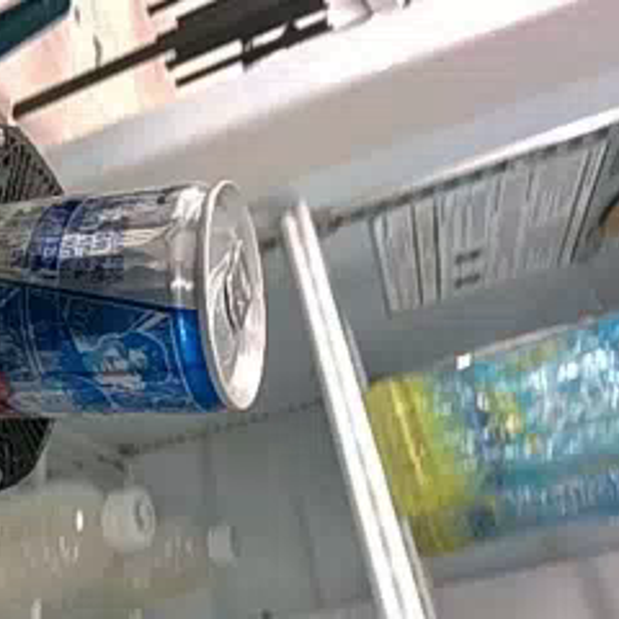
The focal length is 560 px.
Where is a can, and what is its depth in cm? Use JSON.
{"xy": [58, 305], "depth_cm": 11.3}
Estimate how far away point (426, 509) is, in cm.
24.7
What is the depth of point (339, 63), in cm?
27.8
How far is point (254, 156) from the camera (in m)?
0.30
